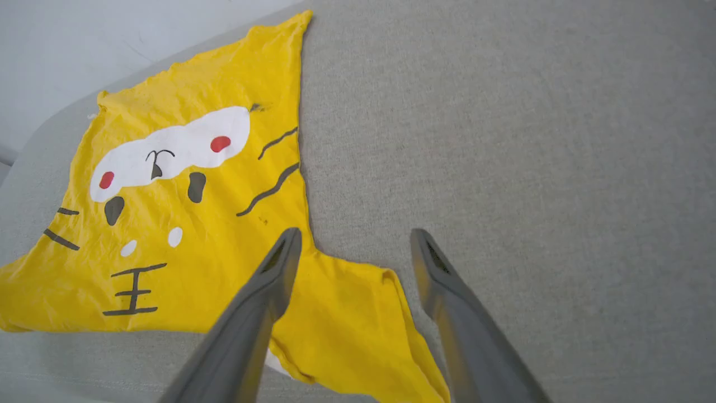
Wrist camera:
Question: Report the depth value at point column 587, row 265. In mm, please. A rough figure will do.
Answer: 167 mm

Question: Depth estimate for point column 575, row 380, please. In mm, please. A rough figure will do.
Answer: 155 mm

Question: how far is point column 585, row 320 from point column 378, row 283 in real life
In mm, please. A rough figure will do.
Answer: 128 mm

